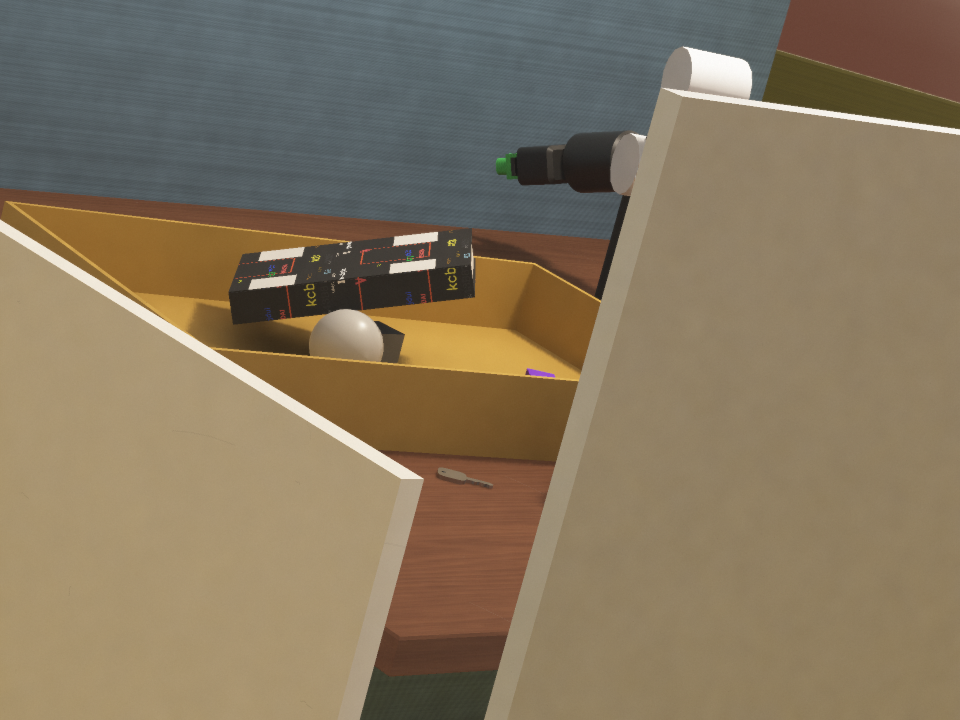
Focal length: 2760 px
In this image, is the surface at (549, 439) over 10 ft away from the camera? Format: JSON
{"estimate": false}
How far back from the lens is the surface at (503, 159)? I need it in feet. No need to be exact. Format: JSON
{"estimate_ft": 10}
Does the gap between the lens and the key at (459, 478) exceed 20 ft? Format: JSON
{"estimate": false}
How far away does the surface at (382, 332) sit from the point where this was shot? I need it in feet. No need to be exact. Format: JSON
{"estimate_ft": 8}
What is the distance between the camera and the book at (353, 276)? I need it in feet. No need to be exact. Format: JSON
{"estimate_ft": 8}
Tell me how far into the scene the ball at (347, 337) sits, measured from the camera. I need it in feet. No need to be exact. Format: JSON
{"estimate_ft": 8}
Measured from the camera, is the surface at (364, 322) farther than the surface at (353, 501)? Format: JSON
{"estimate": true}
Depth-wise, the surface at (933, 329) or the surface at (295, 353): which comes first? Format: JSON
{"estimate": "surface at (933, 329)"}
